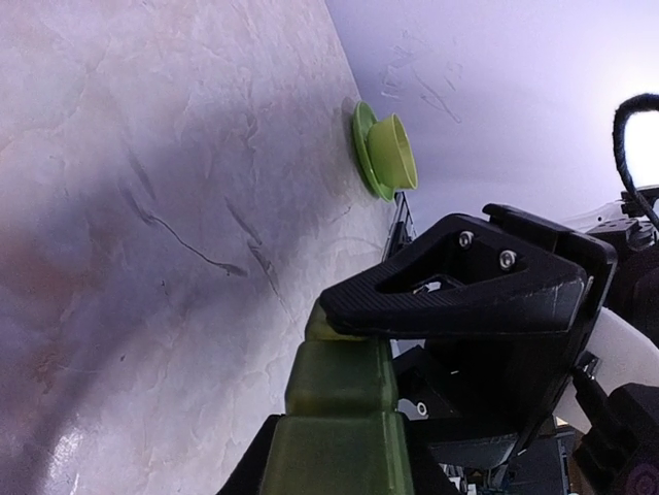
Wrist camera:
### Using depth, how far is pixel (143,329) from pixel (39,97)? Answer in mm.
Estimated: 103 millimeters.

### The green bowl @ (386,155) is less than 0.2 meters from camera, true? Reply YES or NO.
NO.

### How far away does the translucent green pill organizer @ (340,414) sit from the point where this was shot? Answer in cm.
The translucent green pill organizer @ (340,414) sits about 7.3 centimeters away.

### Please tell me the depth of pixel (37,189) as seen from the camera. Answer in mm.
Depth: 99 millimeters.

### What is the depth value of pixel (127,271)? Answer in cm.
Somewhere near 13.2 centimeters.

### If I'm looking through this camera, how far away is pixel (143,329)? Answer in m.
Somewhere near 0.134 meters.

